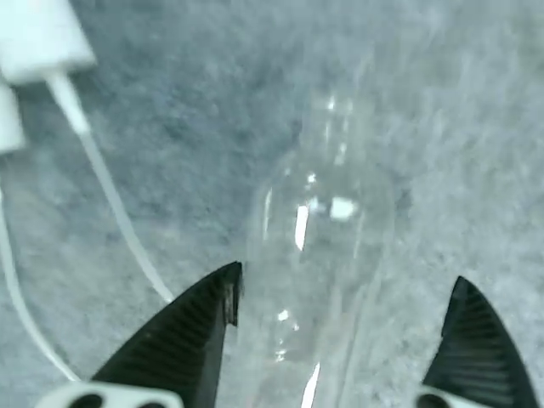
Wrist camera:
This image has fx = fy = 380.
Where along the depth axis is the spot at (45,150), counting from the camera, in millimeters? The spot at (45,150) sits about 126 millimeters away.
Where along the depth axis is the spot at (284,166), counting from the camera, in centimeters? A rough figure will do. About 13 centimeters.
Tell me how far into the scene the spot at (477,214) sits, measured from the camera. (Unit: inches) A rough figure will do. Maybe 5 inches.
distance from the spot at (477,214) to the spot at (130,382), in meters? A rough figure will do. Around 0.12 meters, point to point.
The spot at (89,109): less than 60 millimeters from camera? no
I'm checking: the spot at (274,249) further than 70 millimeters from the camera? yes
